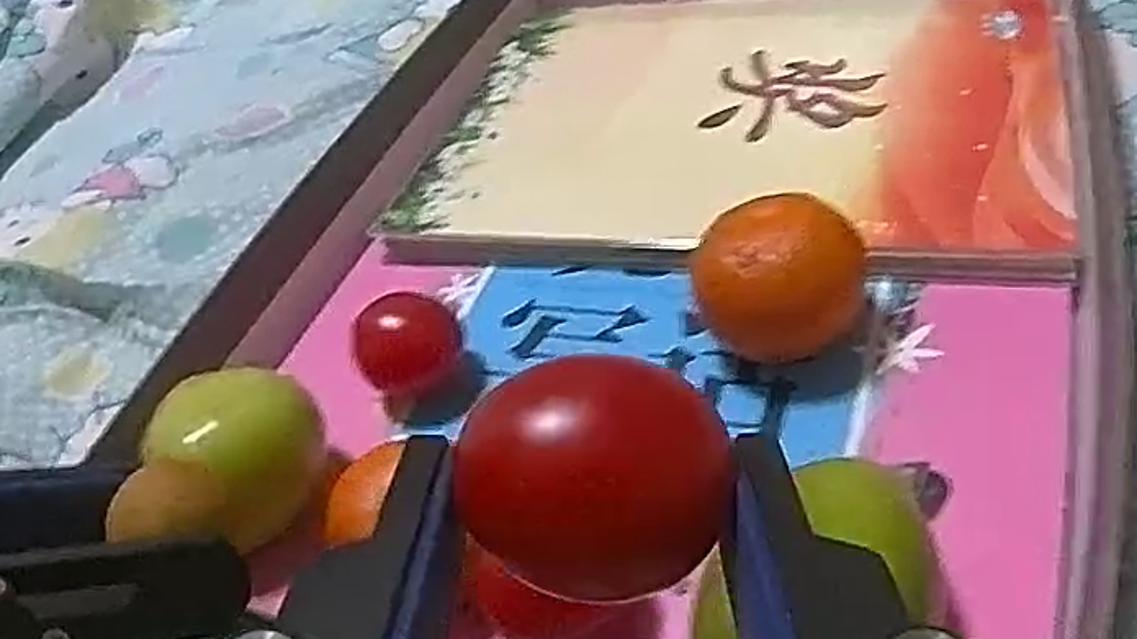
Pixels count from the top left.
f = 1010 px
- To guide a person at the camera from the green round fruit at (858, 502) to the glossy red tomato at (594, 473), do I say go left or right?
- left
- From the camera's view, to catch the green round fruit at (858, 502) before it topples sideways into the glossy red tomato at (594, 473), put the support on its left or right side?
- left
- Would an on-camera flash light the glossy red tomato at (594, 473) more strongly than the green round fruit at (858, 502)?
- yes
